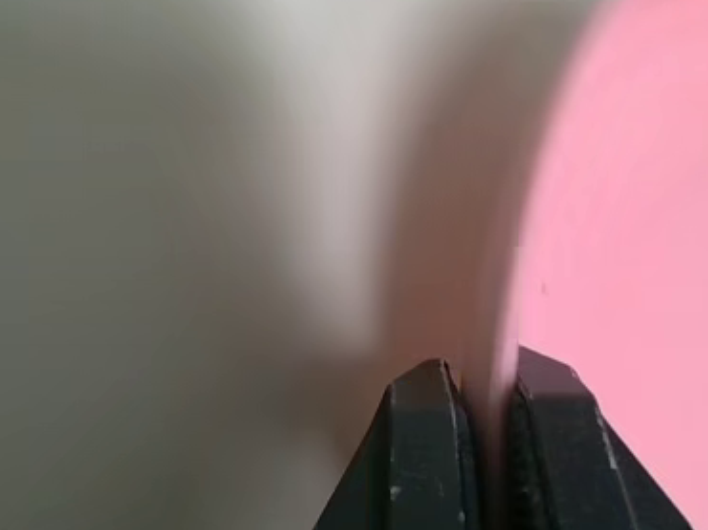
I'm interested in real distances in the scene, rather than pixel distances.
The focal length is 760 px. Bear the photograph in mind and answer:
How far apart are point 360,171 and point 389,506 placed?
0.070 m

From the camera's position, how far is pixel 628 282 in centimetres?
12.7

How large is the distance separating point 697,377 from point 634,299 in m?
0.024

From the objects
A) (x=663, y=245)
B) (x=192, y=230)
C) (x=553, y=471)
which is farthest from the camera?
(x=663, y=245)

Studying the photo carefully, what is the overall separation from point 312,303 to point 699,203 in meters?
0.079

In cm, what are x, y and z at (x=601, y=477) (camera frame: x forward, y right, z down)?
(6.7, 2.3, 1.9)

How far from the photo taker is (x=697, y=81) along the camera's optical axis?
0.139 metres

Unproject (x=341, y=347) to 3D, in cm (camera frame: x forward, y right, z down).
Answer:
(11.2, -0.2, 1.2)

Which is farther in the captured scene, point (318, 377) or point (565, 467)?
point (318, 377)

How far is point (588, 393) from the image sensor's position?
76mm

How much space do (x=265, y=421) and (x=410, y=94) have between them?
66 mm

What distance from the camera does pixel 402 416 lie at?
0.238 feet

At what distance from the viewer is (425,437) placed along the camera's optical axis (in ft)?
0.230

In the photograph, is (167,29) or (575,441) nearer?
(575,441)

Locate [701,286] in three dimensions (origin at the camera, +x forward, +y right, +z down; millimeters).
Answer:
(140, 66, 4)

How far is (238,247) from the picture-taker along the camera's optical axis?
0.349ft

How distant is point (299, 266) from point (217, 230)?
1.3cm

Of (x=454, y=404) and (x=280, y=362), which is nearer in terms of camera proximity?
(x=454, y=404)

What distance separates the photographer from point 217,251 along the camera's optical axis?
0.343 feet

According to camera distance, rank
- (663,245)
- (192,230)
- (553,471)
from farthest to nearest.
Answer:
1. (663,245)
2. (192,230)
3. (553,471)

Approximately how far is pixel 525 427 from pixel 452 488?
11 mm

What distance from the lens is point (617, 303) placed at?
0.125m

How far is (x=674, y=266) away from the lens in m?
0.136
